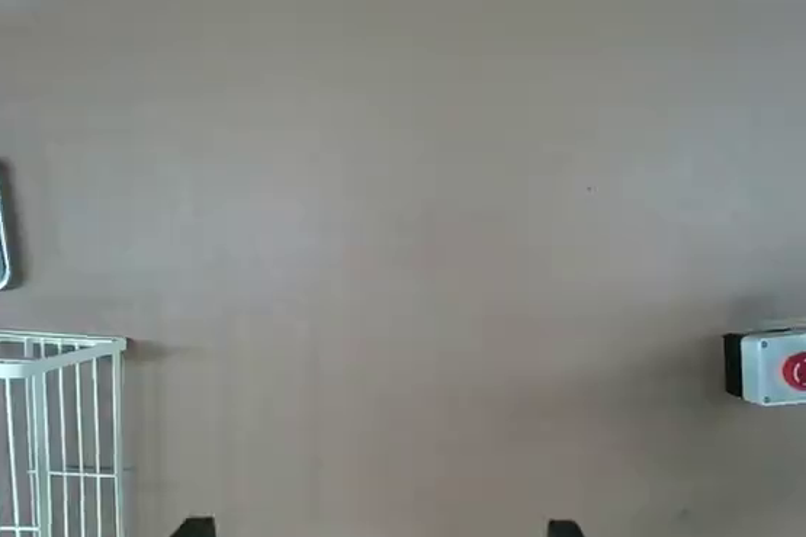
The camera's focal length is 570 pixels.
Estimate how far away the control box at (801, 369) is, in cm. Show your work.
True span ≈ 7.5 cm
Opposite edges: (799, 329), (804, 402)
Apparent span = √((804 − 799)² + (402 − 329)²) = 73 px
Distance from the camera = focal length × true span / apparent span = 570 × 7.5 / 73 = 58.6 cm
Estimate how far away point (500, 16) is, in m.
0.59
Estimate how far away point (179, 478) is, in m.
0.66
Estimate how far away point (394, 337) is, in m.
0.64
